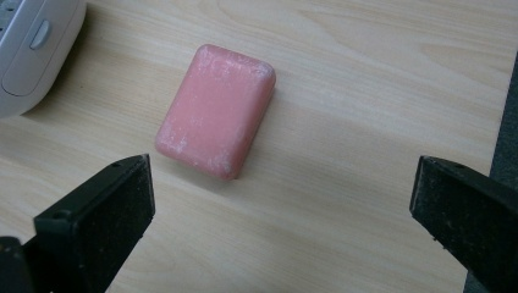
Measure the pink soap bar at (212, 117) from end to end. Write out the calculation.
Real size ~ 7.3 cm
Opposite edges: (193, 165), (239, 54)
Size in pixels = sqrt((239 - 193)**2 + (165 - 54)**2) = 120 px
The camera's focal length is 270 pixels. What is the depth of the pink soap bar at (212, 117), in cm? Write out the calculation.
Depth = focal length * real size / size in pixels = 270 * 7.3 / 120 = 16.4 cm
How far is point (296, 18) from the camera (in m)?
0.194
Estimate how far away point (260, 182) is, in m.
0.175
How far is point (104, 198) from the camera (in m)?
0.065
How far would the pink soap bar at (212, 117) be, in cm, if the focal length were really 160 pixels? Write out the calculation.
Depth = focal length * real size / size in pixels = 160 * 7.3 / 120 = 9.7 cm
